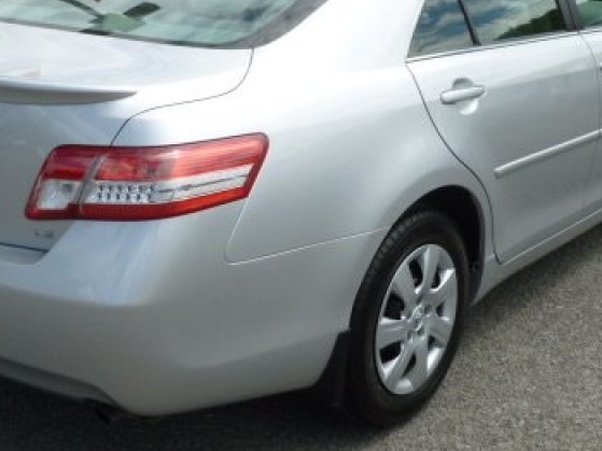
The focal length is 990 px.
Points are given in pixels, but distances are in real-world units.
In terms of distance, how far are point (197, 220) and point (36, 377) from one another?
0.62 m

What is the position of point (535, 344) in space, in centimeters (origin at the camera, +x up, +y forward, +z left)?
(-45, 378, -88)

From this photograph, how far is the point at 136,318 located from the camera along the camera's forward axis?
7.75 ft

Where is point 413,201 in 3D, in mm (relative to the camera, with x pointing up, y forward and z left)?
(70, 2921, -328)

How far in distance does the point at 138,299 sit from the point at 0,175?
52 cm

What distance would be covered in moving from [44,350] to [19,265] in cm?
22

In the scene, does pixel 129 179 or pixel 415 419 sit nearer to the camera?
pixel 129 179

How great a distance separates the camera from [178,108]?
2.43 metres

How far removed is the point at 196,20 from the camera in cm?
300

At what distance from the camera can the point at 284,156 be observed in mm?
2556

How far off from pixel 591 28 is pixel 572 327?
1213mm

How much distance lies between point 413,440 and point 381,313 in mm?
454

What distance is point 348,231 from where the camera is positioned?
2.71m

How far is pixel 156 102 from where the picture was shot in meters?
2.42

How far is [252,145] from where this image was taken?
250 centimetres

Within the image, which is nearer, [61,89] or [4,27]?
[61,89]

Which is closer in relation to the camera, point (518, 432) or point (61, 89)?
point (61, 89)

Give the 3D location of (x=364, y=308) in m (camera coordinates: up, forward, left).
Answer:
(-0.24, 2.86, -0.18)

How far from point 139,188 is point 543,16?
2051 mm

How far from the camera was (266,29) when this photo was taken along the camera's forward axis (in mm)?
2825

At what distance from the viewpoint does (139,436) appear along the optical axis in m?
3.13
